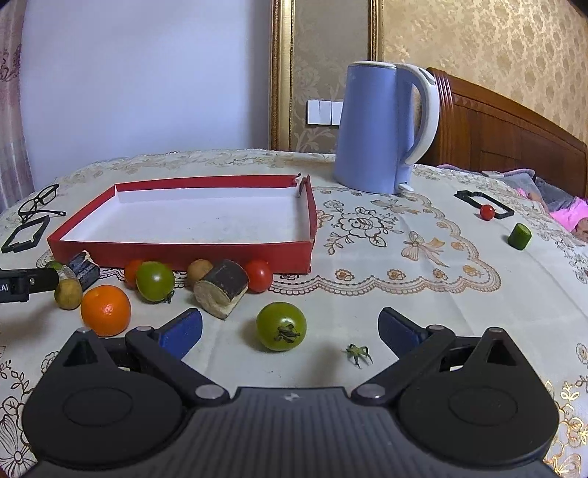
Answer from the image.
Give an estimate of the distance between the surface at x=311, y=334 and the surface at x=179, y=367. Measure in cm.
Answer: 13 centimeters
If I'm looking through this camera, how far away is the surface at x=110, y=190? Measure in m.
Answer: 0.36 meters
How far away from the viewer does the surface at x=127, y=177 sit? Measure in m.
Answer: 0.53 meters
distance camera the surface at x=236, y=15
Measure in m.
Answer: 0.73 meters
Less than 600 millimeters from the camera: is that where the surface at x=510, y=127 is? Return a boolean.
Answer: false
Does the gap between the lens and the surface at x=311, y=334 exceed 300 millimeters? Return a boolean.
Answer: false
